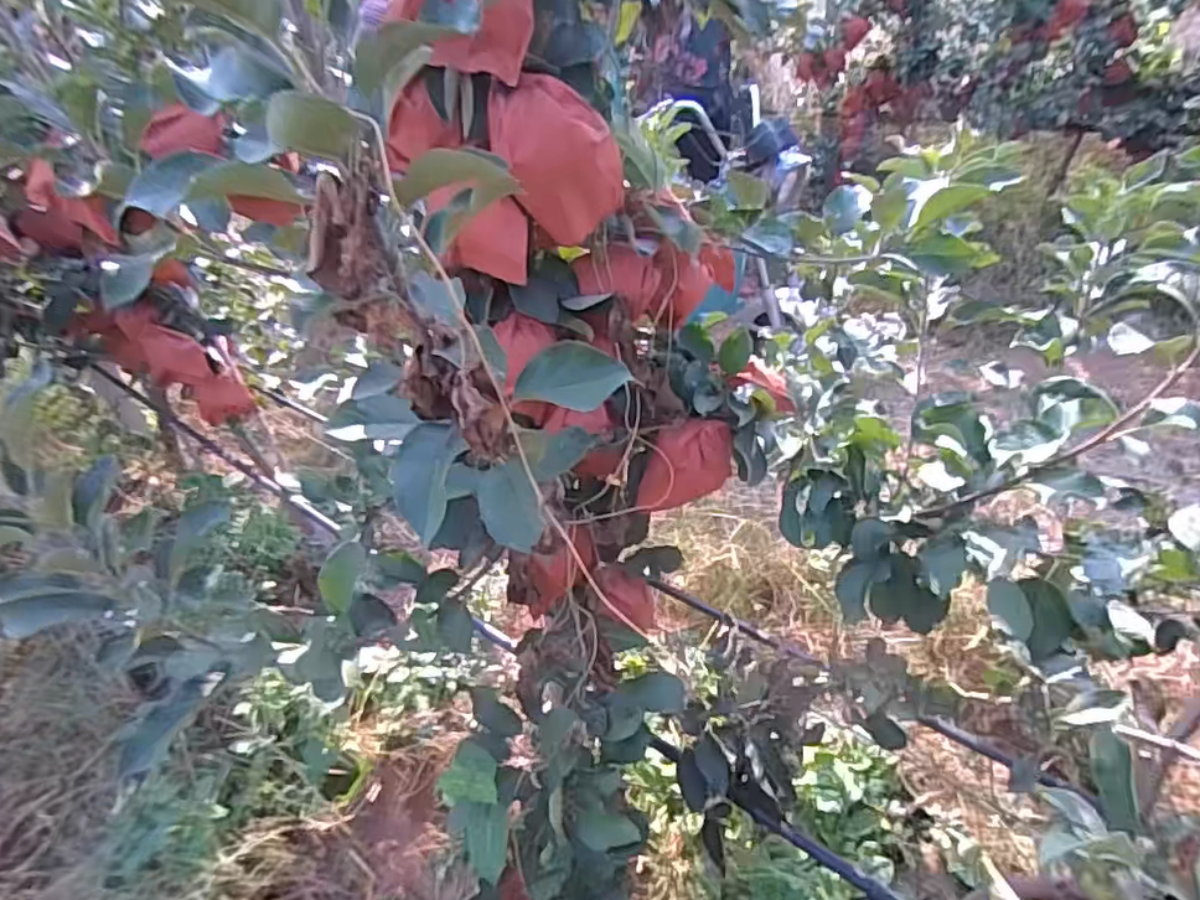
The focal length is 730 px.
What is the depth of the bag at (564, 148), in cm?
64.2
